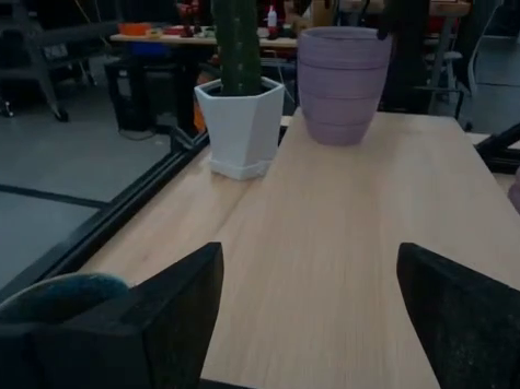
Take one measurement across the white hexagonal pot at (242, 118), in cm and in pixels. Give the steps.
Real size ≈ 13.6 cm
Opposite edges: (240, 96), (244, 179)
Apparent size = √((244 - 240)² + (179 - 96)²) = 83 px
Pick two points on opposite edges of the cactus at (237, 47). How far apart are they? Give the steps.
Real size ≈ 5.8 cm
Opposite edges: (220, 48), (258, 46)
Apparent size = √((258 - 220)² + (48 - 46)²) = 38 px
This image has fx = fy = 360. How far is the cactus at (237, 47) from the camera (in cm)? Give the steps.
Depth = focal length · real size / apparent size = 360 · 5.8 / 38 = 54.9 cm
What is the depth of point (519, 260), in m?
0.220
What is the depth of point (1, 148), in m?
2.637
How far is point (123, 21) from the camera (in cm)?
329.6
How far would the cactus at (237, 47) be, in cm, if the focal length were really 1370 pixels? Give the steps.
Depth = focal length · real size / apparent size = 1370 · 5.8 / 38 = 209.1 cm
